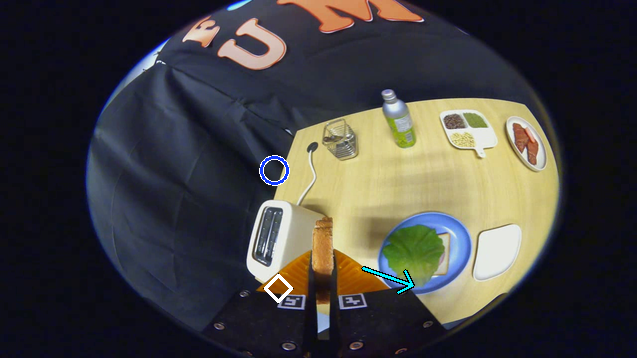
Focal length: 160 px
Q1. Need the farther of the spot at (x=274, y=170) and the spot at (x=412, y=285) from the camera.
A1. spot at (x=274, y=170)

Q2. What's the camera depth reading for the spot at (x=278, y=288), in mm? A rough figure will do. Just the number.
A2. 78

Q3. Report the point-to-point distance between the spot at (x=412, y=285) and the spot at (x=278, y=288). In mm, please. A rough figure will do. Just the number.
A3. 311

